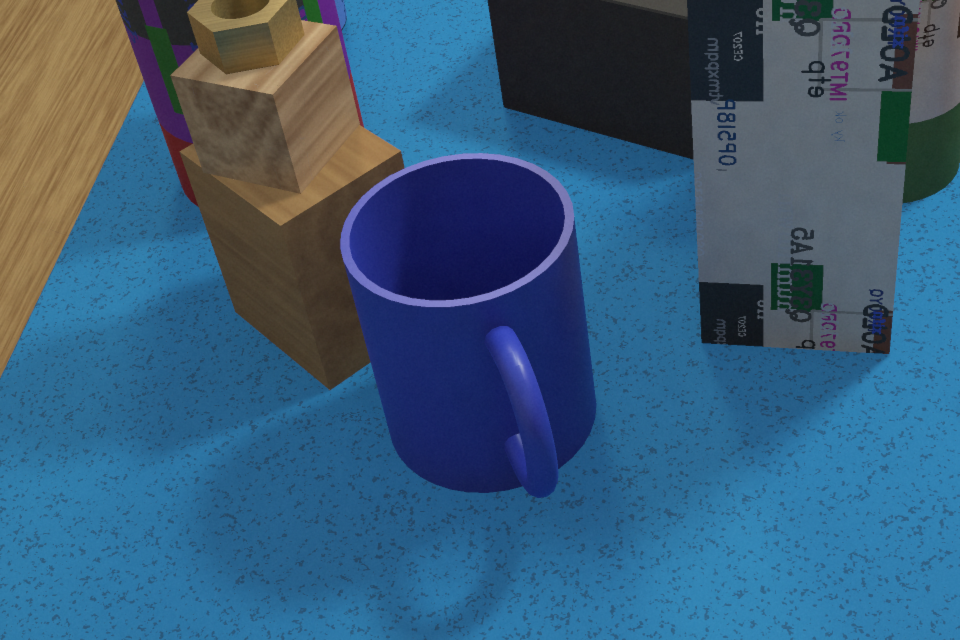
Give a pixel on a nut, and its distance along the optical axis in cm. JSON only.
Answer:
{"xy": [247, 35], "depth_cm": 47.9}

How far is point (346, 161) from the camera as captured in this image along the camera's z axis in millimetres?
515

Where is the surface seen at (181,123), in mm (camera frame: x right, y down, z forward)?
(-126, -83, 606)

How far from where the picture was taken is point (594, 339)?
551 millimetres

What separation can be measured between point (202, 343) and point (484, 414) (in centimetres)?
15.5

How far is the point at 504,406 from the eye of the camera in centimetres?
47.4

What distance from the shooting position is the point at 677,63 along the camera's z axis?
59.0 centimetres

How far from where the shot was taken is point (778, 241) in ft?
1.63

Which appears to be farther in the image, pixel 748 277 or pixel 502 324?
pixel 748 277

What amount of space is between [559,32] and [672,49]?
0.06m

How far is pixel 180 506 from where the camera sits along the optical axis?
51.8cm

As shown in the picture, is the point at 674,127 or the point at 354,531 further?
the point at 674,127

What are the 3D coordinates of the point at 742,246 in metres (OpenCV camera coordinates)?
(0.092, -0.026, 0.503)

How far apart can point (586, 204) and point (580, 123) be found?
5.3 centimetres

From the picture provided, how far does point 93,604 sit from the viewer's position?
49.1 centimetres

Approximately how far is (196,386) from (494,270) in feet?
0.42

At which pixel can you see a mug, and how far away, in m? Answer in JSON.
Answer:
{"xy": [466, 342], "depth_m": 0.452}

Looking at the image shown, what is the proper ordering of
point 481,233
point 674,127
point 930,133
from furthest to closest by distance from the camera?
point 674,127, point 930,133, point 481,233

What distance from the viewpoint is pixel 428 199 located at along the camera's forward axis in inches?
19.85
